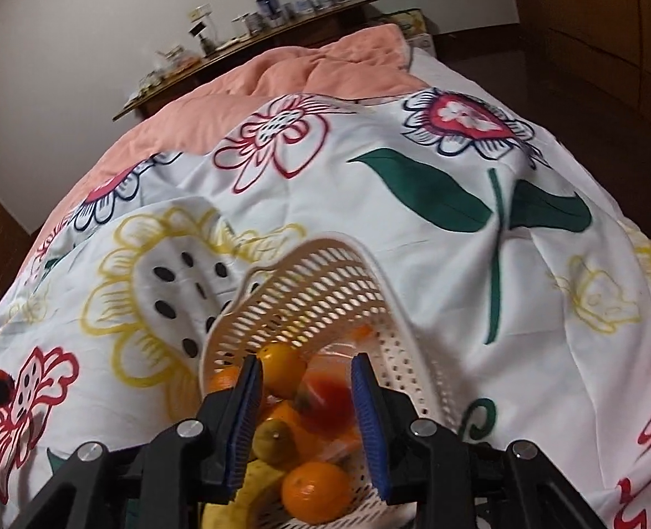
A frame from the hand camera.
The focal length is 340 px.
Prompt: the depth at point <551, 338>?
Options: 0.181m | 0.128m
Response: 0.181m

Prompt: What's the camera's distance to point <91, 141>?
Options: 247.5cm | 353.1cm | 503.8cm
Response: 247.5cm

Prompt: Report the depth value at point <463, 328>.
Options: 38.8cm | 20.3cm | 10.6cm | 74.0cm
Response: 20.3cm

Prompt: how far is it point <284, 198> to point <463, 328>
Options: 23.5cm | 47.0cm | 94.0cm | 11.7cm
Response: 23.5cm

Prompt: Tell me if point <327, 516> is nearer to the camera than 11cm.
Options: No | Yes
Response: No

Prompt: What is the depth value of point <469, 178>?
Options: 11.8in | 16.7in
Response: 11.8in

